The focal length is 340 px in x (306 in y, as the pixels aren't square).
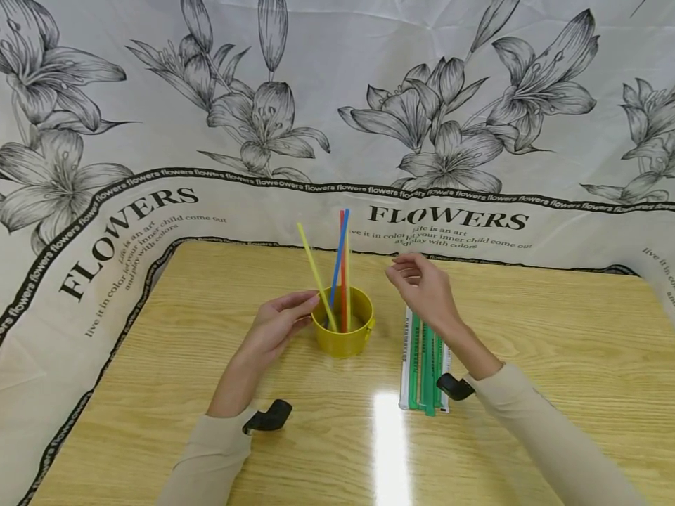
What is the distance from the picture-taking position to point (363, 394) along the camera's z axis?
0.538m

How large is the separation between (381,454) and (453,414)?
12.5 centimetres

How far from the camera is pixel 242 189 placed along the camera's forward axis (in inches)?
24.29

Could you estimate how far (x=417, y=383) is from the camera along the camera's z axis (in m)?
0.544

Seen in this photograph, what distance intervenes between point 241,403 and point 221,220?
1.330ft

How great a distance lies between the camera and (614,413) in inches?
19.81

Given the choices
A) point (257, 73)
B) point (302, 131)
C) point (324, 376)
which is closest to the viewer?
point (257, 73)

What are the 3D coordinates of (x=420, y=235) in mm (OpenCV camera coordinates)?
(167, -39, 668)

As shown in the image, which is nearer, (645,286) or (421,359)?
(421,359)

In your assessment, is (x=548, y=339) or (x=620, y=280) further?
(x=620, y=280)

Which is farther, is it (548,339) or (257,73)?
(548,339)

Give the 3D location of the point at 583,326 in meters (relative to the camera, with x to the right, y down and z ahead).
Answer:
(0.463, 0.153, 0.607)

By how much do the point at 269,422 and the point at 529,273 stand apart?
585mm

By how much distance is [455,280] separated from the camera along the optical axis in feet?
2.268

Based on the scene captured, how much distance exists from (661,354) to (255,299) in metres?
0.752

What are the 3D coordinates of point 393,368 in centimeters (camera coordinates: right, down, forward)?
(9.5, 21.6, 56.4)

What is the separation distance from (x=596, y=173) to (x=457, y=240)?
0.845 feet

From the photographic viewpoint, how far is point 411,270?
1.738 feet

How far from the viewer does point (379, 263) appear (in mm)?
710

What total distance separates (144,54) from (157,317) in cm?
45.8

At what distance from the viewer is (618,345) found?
579 millimetres

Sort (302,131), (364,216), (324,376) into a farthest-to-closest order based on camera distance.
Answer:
(364,216), (324,376), (302,131)

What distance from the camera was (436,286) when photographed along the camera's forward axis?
0.452 metres
